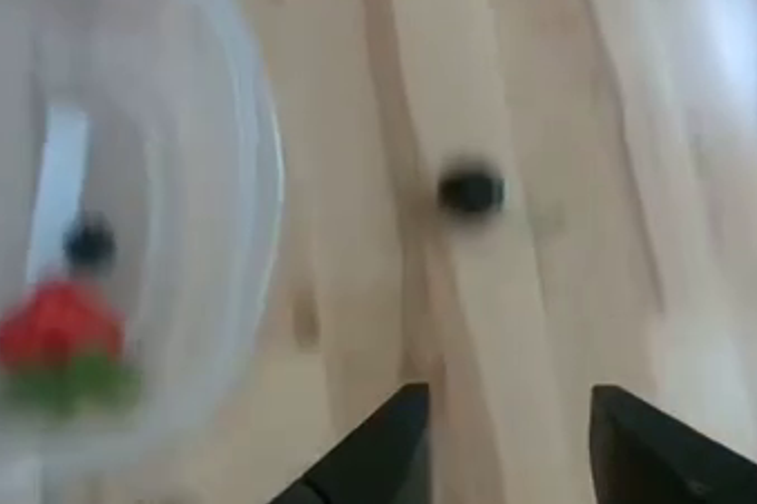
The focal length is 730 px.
If the image is split into two equal columns numbered 0 and 1 from the right, which holds the red strawberry seen at x=59, y=340, column 0 or column 1?
column 1
Measuring in pixels up from the bottom edge of the photo, is the dark berry seen at x=88, y=241 at a greater height than the red strawberry seen at x=59, y=340?
yes
Measuring distance in pixels from the image's bottom edge, which of the red strawberry seen at x=59, y=340 or the dark berry seen at x=88, y=241 is closer?
the red strawberry
Should a centred tool travel towards or away from the right side of the frame to grab the red strawberry seen at x=59, y=340?
away from
